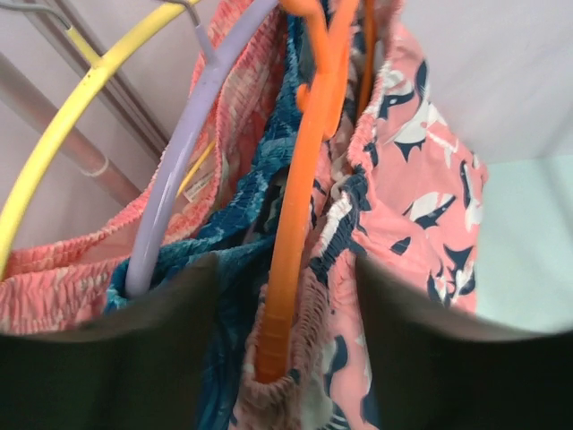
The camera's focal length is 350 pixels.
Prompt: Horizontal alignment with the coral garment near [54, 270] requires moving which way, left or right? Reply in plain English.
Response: The lateral correction needed for the coral garment near [54, 270] is to the left.

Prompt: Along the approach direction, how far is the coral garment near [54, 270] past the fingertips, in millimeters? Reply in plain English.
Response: For the fingertips to be even with the coral garment near [54, 270], the arm must advance 18 mm.

